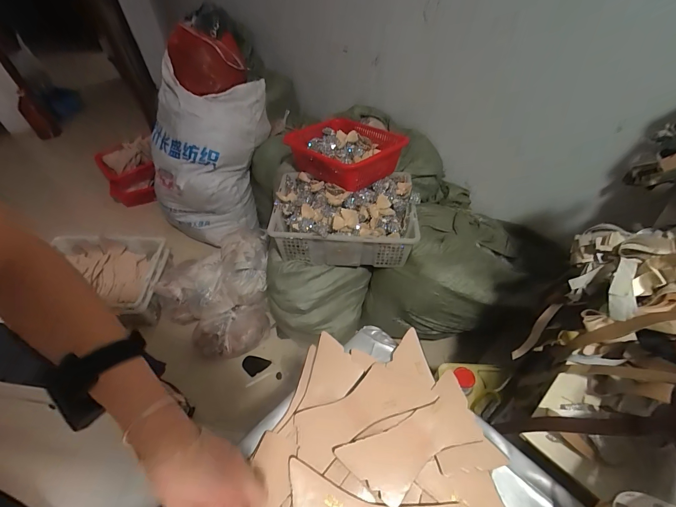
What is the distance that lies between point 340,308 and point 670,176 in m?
0.940

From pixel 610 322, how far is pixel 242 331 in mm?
1124

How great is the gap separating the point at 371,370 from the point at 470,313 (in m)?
0.631

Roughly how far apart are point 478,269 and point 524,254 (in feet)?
1.103

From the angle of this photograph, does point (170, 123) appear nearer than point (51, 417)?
No

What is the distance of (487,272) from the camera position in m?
1.042

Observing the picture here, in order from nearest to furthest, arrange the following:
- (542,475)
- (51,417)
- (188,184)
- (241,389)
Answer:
(51,417), (542,475), (241,389), (188,184)

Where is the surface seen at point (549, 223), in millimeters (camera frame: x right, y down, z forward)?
(752, -107, 1166)

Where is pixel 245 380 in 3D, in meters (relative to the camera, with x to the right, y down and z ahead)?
(-0.362, 0.496, 1.288)

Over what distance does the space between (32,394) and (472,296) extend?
100.5 cm

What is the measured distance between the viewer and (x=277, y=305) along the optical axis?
119.8cm

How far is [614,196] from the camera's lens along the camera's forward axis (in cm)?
101.4

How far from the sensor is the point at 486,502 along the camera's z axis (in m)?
0.434

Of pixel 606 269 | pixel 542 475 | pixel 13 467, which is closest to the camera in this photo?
pixel 13 467

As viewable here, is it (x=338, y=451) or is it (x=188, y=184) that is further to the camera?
(x=188, y=184)

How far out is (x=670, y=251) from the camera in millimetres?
509

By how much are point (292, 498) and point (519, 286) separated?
3.097 feet

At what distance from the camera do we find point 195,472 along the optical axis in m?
0.321

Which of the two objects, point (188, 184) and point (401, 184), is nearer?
point (401, 184)

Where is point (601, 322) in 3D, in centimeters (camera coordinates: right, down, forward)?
(43.8, 11.5, 54.6)

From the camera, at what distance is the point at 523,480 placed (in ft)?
1.497

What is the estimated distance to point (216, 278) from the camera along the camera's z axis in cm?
137.4

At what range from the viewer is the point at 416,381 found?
529mm
